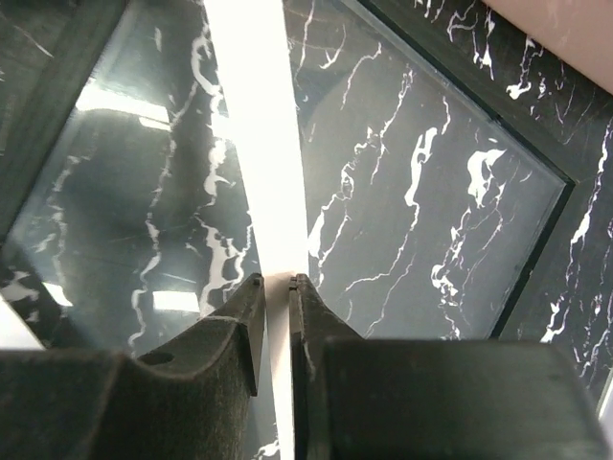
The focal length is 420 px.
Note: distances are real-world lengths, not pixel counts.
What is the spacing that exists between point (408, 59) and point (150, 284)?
0.649 ft

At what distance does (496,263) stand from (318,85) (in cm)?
18.9

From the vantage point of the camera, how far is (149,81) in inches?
7.82

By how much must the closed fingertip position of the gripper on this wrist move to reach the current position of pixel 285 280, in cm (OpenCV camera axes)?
(0.4, -0.1, 0.2)

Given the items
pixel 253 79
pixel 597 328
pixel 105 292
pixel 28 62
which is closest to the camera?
pixel 253 79

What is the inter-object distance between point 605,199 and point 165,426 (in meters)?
0.41

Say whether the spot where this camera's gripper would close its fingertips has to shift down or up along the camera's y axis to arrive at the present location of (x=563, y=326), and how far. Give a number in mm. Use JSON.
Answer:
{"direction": "down", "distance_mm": 64}

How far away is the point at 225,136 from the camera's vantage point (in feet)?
0.71

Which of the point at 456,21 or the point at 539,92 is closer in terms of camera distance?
the point at 456,21

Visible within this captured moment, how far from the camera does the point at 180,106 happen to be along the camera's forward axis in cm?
20.6

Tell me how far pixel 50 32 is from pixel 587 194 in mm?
382

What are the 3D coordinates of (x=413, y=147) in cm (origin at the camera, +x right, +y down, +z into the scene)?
(6.7, -5.2, 26.5)

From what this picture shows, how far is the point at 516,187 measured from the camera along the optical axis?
0.31 m

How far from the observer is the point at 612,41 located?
24.8 cm

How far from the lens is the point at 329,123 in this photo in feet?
0.79

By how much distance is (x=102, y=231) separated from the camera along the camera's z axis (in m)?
0.20

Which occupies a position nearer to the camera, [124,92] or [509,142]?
[124,92]

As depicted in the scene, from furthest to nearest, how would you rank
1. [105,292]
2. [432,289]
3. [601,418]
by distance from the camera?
[601,418]
[432,289]
[105,292]

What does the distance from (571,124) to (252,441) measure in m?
0.32

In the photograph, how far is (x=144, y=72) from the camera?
0.20 m

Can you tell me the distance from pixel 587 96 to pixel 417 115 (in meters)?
0.16

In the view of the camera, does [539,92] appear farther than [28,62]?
Yes

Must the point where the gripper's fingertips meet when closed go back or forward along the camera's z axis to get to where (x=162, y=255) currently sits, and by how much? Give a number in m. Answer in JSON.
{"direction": "forward", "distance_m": 0.067}

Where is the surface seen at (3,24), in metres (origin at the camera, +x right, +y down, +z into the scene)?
(-0.129, -0.088, 0.173)

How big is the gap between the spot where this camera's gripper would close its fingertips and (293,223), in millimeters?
29

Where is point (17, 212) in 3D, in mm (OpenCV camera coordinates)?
(-133, -8, 186)

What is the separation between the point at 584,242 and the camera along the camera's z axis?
0.35 meters
